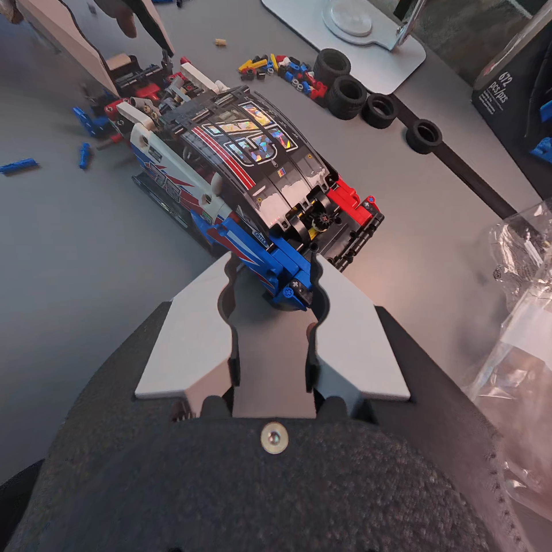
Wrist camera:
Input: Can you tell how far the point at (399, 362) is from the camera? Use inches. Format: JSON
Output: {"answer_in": 2.8}
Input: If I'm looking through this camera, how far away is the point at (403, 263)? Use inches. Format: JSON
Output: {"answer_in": 9.6}
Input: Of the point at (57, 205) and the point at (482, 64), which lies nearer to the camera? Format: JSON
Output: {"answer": "point at (57, 205)"}
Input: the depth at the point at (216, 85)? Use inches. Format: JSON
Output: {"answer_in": 7.8}
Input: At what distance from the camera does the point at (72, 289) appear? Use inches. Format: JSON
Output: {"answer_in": 6.8}
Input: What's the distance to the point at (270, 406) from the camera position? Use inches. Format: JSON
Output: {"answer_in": 7.1}
